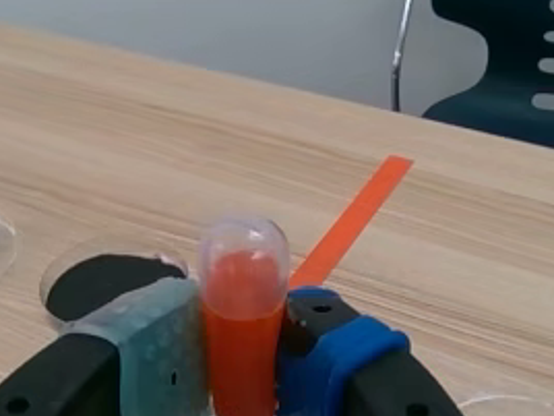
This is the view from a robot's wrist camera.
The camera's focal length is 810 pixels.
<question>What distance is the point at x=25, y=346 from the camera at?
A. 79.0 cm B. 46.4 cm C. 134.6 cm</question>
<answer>B</answer>
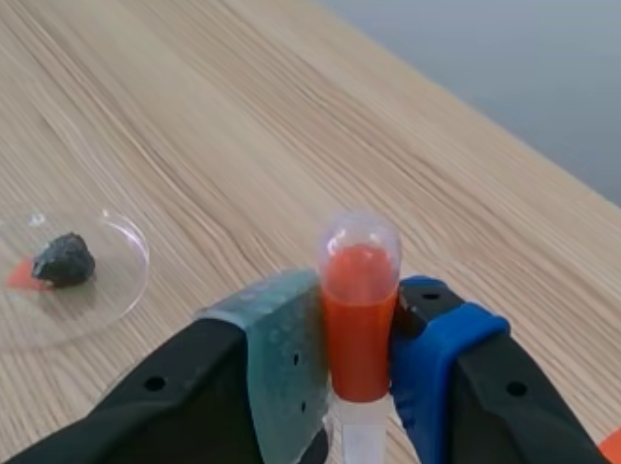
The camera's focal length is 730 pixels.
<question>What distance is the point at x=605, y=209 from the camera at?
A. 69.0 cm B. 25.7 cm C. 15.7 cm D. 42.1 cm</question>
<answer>D</answer>
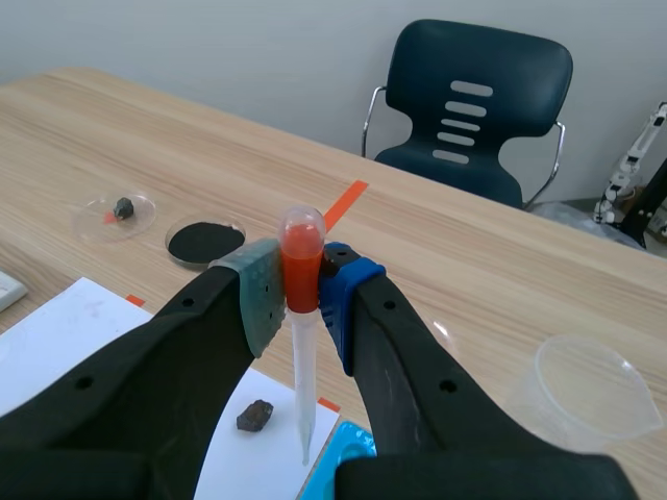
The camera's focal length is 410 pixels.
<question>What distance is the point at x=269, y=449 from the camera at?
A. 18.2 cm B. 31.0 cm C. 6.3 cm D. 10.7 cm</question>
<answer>B</answer>
